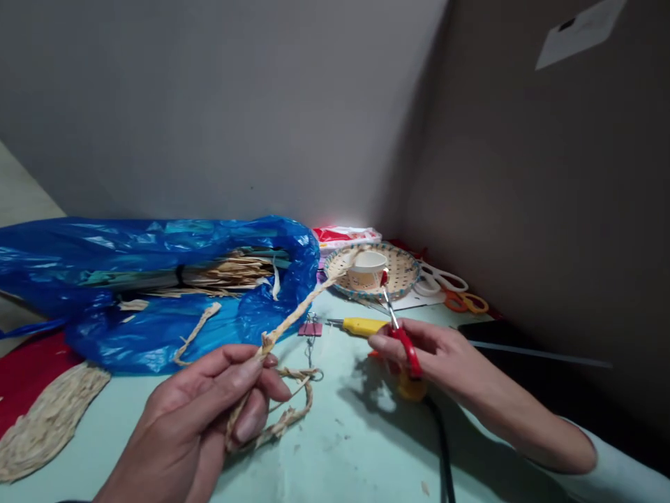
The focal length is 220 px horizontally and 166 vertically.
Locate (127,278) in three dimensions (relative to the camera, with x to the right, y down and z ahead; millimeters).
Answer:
(-361, 62, 351)

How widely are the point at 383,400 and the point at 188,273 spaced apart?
36.9cm

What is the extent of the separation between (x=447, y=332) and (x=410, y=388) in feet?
0.308

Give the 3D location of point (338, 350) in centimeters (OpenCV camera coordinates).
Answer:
(0.3, 17.0, 28.3)

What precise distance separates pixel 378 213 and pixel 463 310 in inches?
13.94

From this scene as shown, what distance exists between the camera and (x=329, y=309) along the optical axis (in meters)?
0.359

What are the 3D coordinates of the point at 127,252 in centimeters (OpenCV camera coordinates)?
(-29.8, 0.1, 28.9)

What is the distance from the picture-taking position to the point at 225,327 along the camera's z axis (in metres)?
0.305

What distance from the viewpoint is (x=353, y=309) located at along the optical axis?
362 mm

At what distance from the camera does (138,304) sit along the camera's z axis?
0.336 m

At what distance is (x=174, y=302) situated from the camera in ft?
1.130

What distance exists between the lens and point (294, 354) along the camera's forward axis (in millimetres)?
274

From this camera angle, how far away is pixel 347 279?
431 mm

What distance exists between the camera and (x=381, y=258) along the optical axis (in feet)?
1.240

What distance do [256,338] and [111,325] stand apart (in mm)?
218

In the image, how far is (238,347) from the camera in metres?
0.165

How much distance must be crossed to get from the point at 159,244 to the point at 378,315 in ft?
1.227

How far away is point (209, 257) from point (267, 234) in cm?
11.3
